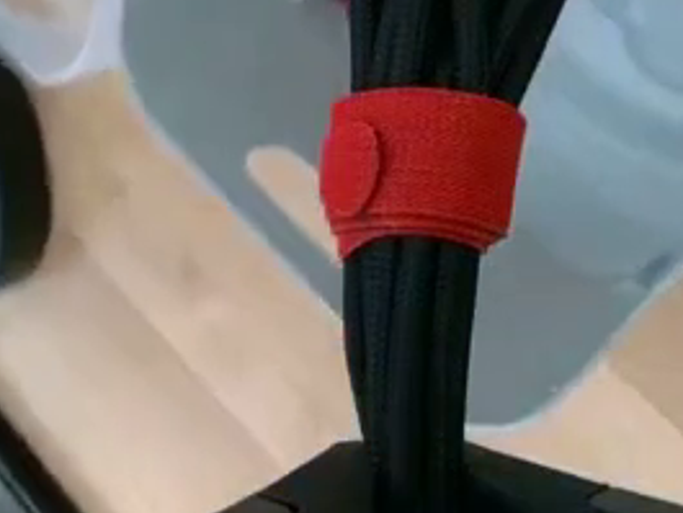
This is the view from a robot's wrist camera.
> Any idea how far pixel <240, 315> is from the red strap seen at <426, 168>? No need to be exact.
252 millimetres.
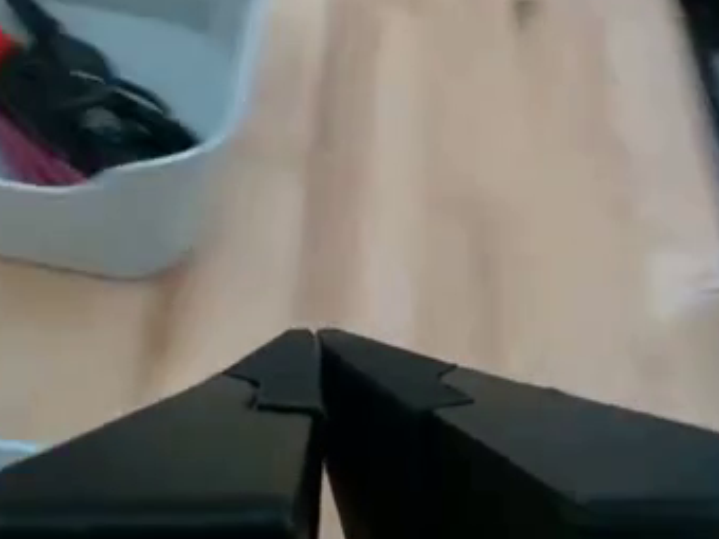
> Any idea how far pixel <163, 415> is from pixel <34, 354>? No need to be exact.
175 millimetres.
